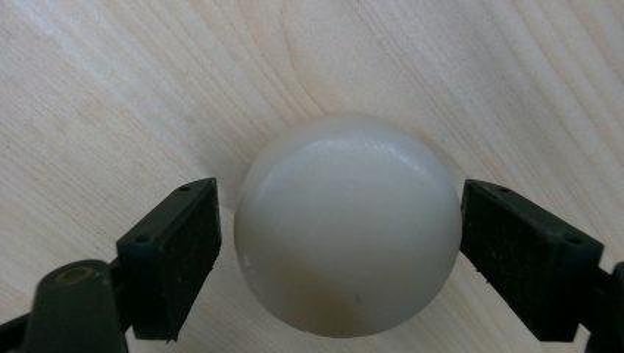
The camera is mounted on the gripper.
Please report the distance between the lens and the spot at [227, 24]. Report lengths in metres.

0.103

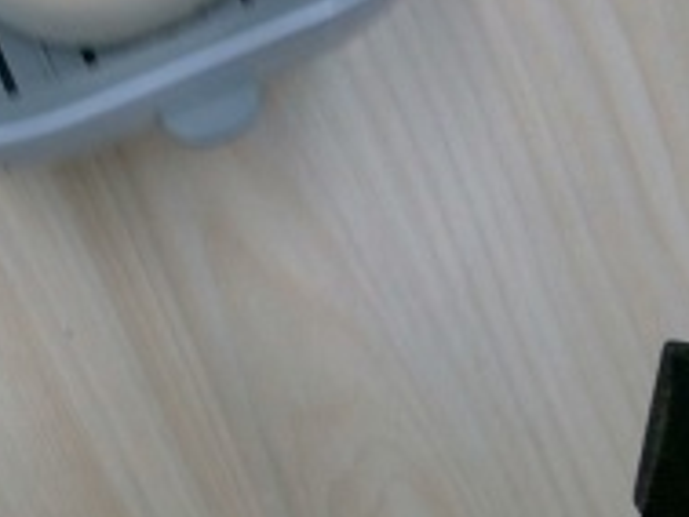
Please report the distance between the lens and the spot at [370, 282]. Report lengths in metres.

0.220

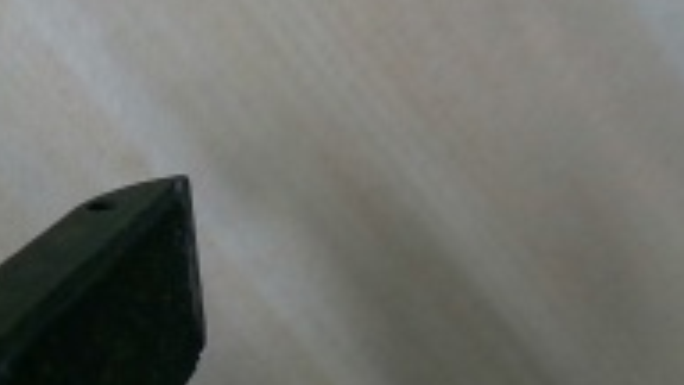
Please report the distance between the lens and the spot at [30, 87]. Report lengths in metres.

0.136

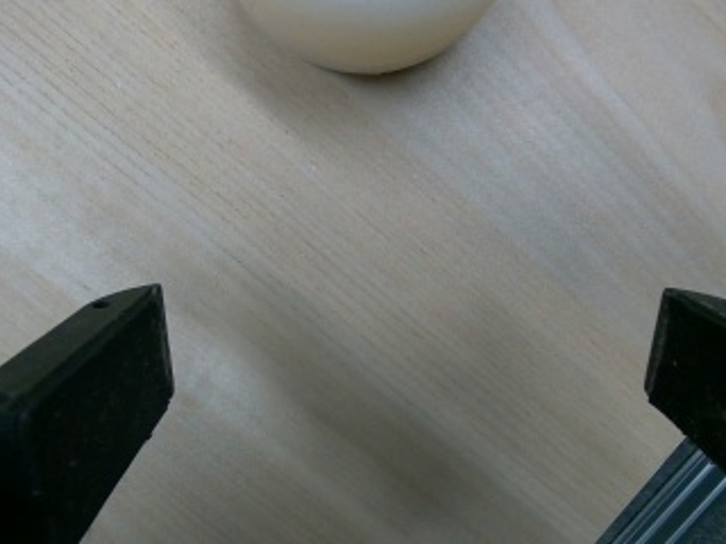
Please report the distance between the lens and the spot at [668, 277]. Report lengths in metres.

0.129

